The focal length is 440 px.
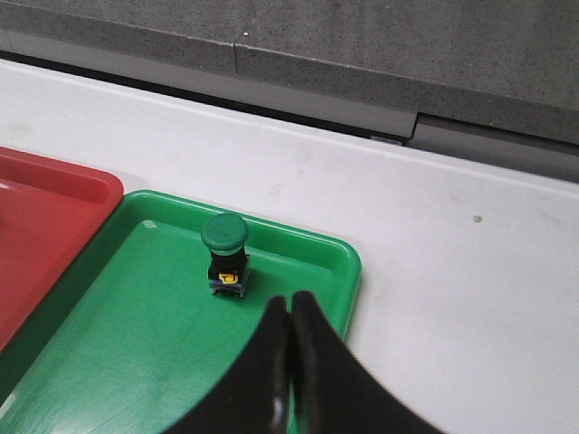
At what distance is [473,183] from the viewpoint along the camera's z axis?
0.514m

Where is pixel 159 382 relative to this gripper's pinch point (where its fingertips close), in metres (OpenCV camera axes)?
(-0.103, 0.106, 0.235)

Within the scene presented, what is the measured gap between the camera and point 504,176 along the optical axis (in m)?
0.522

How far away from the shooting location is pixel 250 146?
55.0 cm

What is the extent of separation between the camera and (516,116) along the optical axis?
0.474 metres

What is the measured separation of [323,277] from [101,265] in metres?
0.208

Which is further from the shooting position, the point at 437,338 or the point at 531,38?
the point at 531,38

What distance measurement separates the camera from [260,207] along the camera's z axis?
0.483 m

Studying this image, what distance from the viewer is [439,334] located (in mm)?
388

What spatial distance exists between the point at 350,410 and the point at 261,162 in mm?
475

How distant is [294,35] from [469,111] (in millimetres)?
223

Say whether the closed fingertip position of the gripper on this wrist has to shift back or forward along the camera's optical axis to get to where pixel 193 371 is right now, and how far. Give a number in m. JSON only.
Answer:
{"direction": "forward", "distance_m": 0.243}

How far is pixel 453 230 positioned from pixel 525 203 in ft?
0.314

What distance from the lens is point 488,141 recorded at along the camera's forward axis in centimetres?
52.3

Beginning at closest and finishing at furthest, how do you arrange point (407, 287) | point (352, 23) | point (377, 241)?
point (407, 287) → point (377, 241) → point (352, 23)

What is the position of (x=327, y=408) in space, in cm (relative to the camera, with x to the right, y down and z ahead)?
(0.6, 3.0, 6.6)

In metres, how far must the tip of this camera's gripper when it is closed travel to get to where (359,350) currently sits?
0.280

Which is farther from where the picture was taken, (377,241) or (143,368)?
(377,241)

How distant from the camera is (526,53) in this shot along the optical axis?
0.524m

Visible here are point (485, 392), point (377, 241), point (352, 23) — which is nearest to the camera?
point (485, 392)

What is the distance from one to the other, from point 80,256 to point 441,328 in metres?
0.323

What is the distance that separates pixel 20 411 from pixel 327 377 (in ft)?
1.155

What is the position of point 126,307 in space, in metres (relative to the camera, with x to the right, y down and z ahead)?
(-0.142, 0.089, 0.395)

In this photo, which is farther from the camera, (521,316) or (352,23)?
(352,23)

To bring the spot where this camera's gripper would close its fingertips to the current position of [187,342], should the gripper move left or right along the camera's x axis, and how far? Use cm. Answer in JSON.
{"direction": "left", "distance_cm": 8.6}

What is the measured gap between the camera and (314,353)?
0.083m

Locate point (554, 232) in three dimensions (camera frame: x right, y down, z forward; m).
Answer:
(0.278, 0.027, 0.467)
